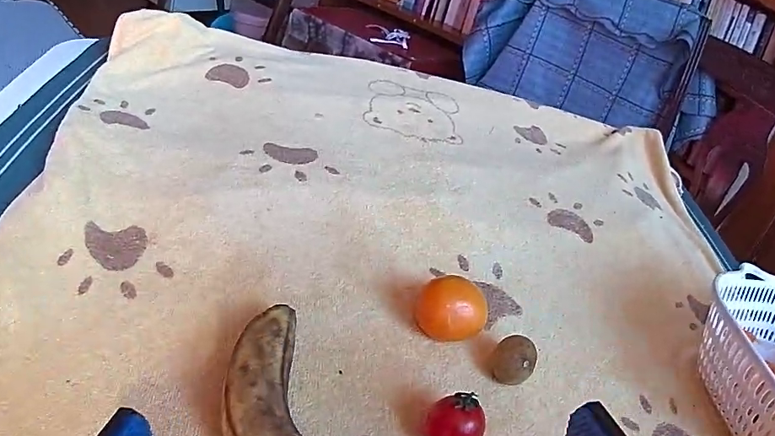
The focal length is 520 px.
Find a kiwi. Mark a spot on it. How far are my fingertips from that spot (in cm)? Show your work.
Where the fingertips would meet: at (358, 397), depth ≈ 13.1 cm
Kiwi: at (513, 357), depth ≈ 27.3 cm
Forward = object depth − fingertip depth = 27.3 − 13.1 = 14.2 cm
Right of the fingertips ≈ 8.5 cm
Down from the fingertips ≈ 1.8 cm
Total distance = √(forward² + right² + down²) = √(14.2² + 8.5² + 1.8²) = 16.6 cm
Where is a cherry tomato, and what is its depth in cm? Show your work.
Location: (454, 423)
Edge pixels: (423, 425), (486, 425)
Size in pixels = 486 − 423 = 63 px
True size ≈ 3.0 cm
Depth = focal length × true size ÷ size in pixels = 520 × 3.0 ÷ 63 = 24.8 cm
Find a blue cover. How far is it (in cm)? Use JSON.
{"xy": [592, 44], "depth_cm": 109.3}
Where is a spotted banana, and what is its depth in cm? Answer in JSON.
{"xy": [280, 423], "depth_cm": 20.5}
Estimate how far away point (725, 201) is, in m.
0.988
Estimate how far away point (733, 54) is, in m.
0.861
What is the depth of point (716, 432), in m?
0.288
